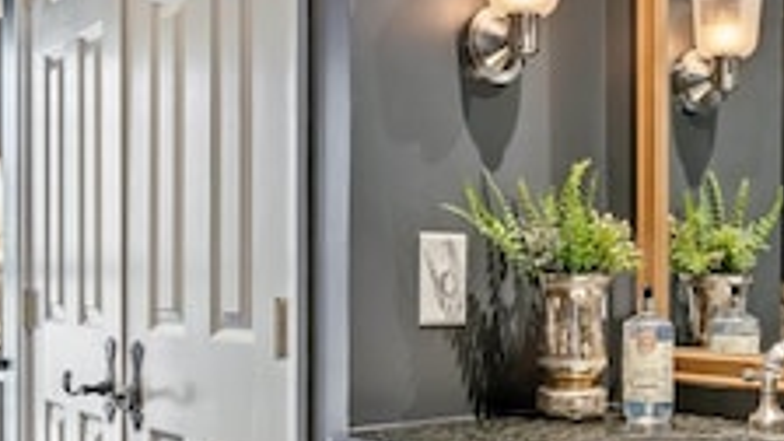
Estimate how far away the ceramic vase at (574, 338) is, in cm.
179.8
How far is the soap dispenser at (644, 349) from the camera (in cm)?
172.9
